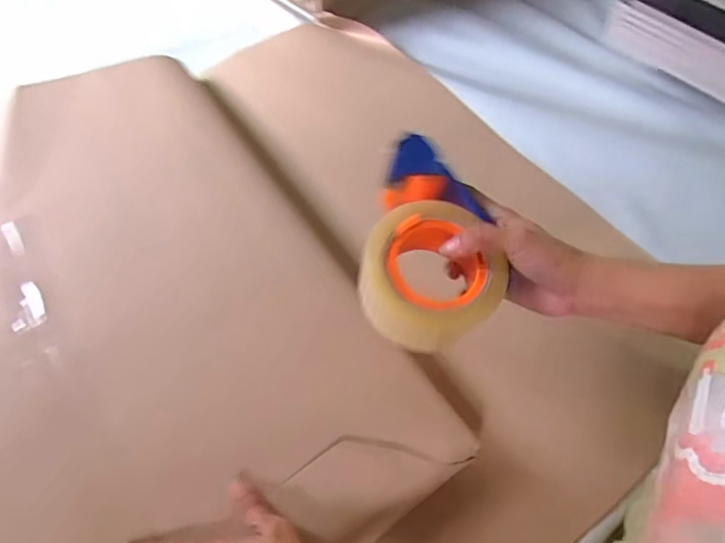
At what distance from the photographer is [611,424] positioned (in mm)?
450

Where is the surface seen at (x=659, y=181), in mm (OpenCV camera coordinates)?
(382, -116, 618)

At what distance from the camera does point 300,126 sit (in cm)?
68.9

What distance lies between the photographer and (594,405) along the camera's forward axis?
0.456 m

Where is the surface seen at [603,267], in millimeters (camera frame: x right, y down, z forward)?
(170, -3, 337)

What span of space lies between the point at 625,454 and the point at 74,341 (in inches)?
20.72

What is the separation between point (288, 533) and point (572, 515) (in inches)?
10.43

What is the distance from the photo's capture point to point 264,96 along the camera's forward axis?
71.2cm

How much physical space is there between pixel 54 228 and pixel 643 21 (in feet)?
2.520

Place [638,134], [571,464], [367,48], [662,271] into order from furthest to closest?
1. [367,48]
2. [638,134]
3. [571,464]
4. [662,271]

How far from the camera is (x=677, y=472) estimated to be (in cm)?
24.0

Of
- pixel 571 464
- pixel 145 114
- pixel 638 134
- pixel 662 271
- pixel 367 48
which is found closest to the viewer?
pixel 662 271

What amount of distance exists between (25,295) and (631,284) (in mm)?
541

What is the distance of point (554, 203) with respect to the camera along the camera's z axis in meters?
0.621

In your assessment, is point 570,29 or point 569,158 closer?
point 569,158

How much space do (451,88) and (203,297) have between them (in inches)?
18.58

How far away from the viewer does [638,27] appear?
25.50 inches

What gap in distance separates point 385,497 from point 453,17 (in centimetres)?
74.5

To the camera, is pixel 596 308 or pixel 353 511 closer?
pixel 596 308

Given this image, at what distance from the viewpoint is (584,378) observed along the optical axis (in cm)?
46.0

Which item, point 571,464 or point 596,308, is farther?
point 571,464

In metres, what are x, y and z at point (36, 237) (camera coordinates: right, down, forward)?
(-0.341, -0.035, 0.502)

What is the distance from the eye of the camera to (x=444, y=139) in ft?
2.173
